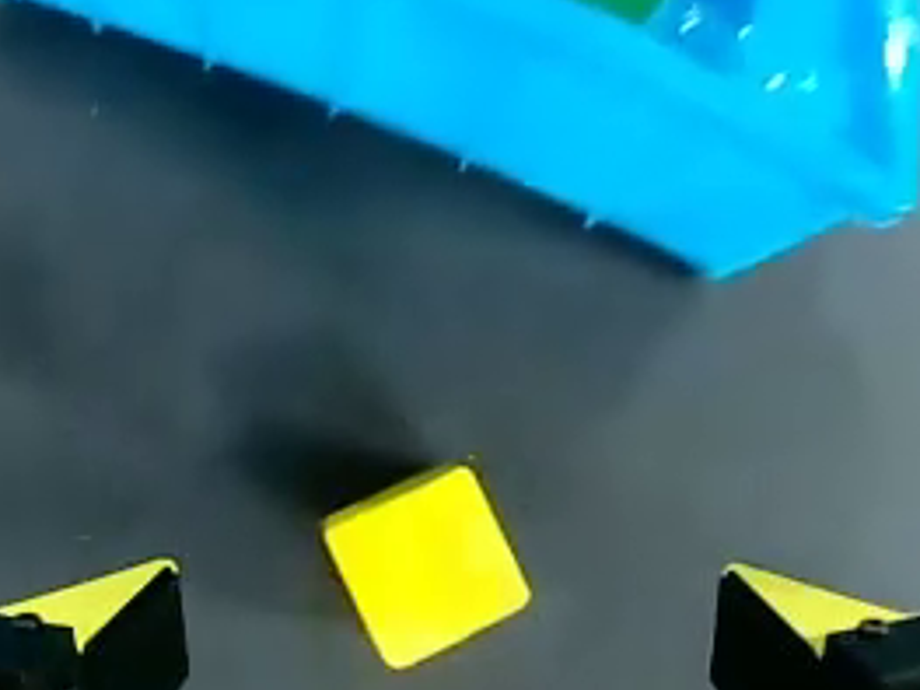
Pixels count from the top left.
how wide would u say the yellow block at (425, 562) is -> Approximately 0.030 metres.
